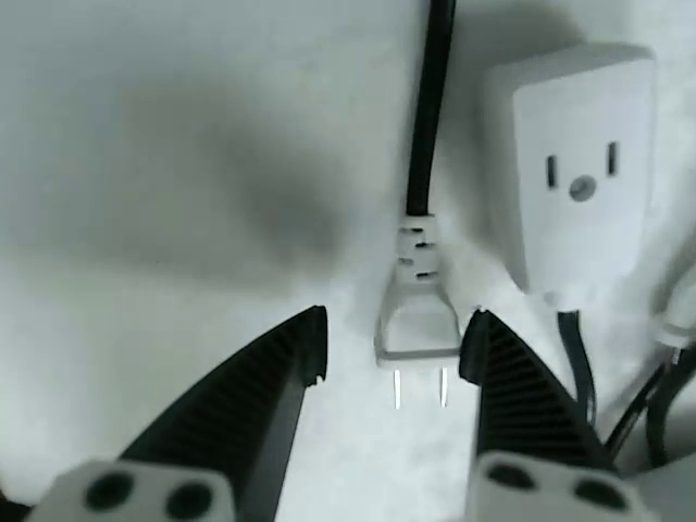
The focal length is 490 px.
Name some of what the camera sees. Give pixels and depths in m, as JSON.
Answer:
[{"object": "white outlet socket", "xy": [582, 163], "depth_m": 0.103}, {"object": "white two-prong plug", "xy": [419, 327], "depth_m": 0.133}]

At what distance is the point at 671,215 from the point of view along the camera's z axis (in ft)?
0.43

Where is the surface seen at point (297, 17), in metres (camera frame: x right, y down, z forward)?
(-0.010, -0.051, 0.107)

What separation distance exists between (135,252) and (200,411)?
0.164 ft

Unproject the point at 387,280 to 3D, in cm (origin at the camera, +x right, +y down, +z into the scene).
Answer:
(1.2, 0.7, 13.2)

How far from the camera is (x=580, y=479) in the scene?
7.4cm

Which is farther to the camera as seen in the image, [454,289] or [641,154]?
[454,289]

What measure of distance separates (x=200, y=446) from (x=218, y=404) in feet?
0.04

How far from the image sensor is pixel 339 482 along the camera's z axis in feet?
0.51

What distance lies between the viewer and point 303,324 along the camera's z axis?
12.0cm

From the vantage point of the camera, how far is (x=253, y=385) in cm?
10.1

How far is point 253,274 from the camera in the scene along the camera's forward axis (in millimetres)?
128

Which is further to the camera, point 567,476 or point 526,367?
point 526,367

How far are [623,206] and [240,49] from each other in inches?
3.54

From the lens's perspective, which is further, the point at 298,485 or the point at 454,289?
the point at 298,485

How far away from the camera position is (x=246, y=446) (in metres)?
0.09

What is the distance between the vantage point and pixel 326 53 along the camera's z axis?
110 millimetres

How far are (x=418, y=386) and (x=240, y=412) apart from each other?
6.6cm
